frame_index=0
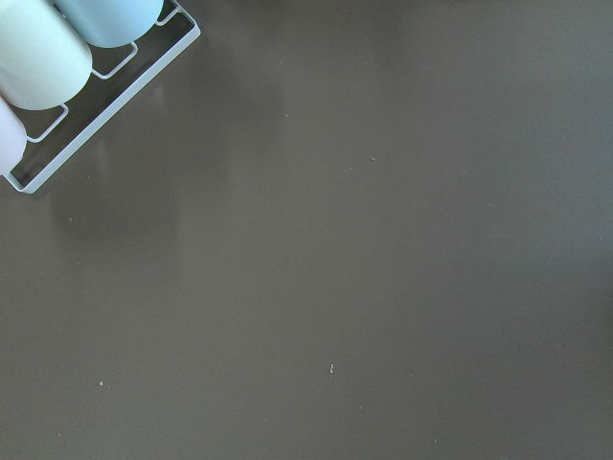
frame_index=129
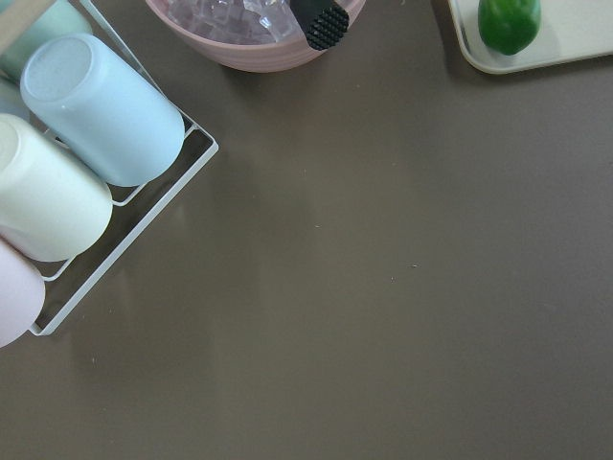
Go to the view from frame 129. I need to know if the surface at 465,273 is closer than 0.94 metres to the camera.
yes

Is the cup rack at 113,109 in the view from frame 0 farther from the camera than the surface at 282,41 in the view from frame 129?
yes

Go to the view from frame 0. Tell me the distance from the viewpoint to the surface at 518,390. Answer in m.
approximately 0.390 metres

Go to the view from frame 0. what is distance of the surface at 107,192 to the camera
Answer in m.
approximately 0.420 metres

